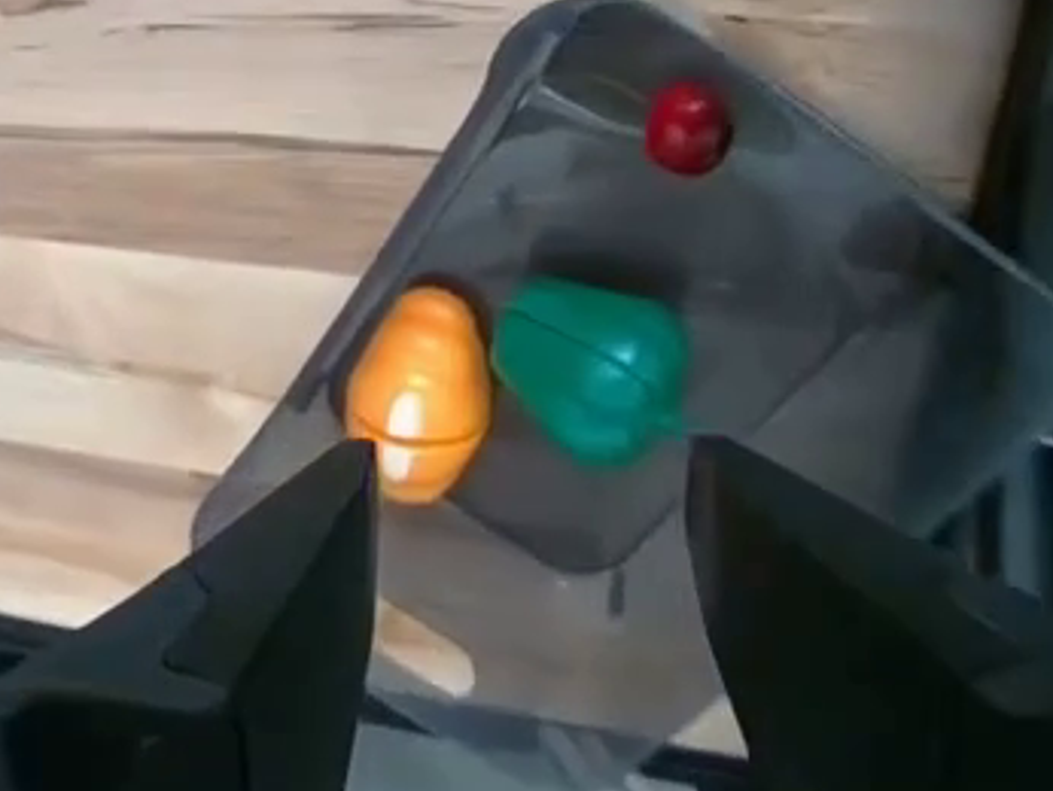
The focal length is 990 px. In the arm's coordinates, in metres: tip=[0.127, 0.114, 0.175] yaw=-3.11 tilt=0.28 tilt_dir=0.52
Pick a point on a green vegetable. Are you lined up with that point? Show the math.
Green vegetable: pixel (591, 372)
Going straight down, the gripper lands at: (662, 63)
Error right in the image ≈ -0.009 m
Error up in the image ≈ -0.072 m
Image right, in the arm's axes = (cos(yaw), sin(yaw)) = (cos(-3.11), sin(-3.11)) = (-1.000, -0.032)
Image up, in the arm's axes = (-sin(yaw), cos(yaw)) = (0.032, -1.000)
Move = error right * image right + error up * image up = -0.009 * (-1.000, -0.032) + (-0.072) * (0.032, -1.000) = (0.007, 0.072) m
New position = tip + move = (0.127, 0.114) + (0.007, 0.072) = (0.134, 0.186) m
Length of the move = sqrt(0.007^2 + 0.072^2) = 0.072 m
Lined up (within 0.02 m)? 0.072 >= 0.02, so no
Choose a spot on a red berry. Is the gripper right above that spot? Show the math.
Red berry: pixel (683, 126)
Going straight down, the gripper lands at: (662, 63)
Error right in the image ≈ 0.008 m
Error up in the image ≈ -0.010 m
Image right, in the arm's axes = (cos(yaw), sin(yaw)) = (cos(-3.11), sin(-3.11)) = (-1.000, -0.032)
Image up, in the arm's axes = (-sin(yaw), cos(yaw)) = (0.032, -1.000)
Move = error right * image right + error up * image up = 0.008 * (-1.000, -0.032) + (-0.010) * (0.032, -1.000) = (-0.008, 0.010) m
New position = tip + move = (0.127, 0.114) + (-0.008, 0.010) = (0.119, 0.124) m
Length of the move = sqrt((-0.008)^2 + 0.010^2) = 0.013 m
Lined up (within 0.02 m)? 0.013 < 0.02, so yes
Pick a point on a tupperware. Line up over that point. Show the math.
Tupperware: pixel (844, 278)
Going straight down, the gripper lands at: (662, 63)
Error right in the image ≈ 0.057 m
Error up in the image ≈ -0.058 m
Image right, in the arm's axes = (cos(yaw), sin(yaw)) = (cos(-3.11), sin(-3.11)) = (-1.000, -0.032)
Image up, in the arm's axes = (-sin(yaw), cos(yaw)) = (0.032, -1.000)
Move = error right * image right + error up * image up = 0.057 * (-1.000, -0.032) + (-0.058) * (0.032, -1.000) = (-0.059, 0.056) m
New position = tip + move = (0.127, 0.114) + (-0.059, 0.056) = (0.068, 0.170) m
Length of the move = sqrt((-0.059)^2 + 0.056^2) = 0.081 m
Lined up before moving (within 0.02 m)? 0.081 >= 0.02, so no
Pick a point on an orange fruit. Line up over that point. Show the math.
Orange fruit: pixel (418, 397)
Going straight down, the gripper lands at: (662, 63)
Error right in the image ≈ -0.060 m
Error up in the image ≈ -0.093 m
Image right, in the arm's axes = (cos(yaw), sin(yaw)) = (cos(-3.11), sin(-3.11)) = (-1.000, -0.032)
Image up, in the arm's axes = (-sin(yaw), cos(yaw)) = (0.032, -1.000)
Move = error right * image right + error up * image up = -0.060 * (-1.000, -0.032) + (-0.093) * (0.032, -1.000) = (0.057, 0.095) m
New position = tip + move = (0.127, 0.114) + (0.057, 0.095) = (0.184, 0.209) m
Length of the move = sqrt(0.057^2 + 0.095^2) = 0.111 m
Lined up before moving (within 0.02 m)? 0.111 >= 0.02, so no
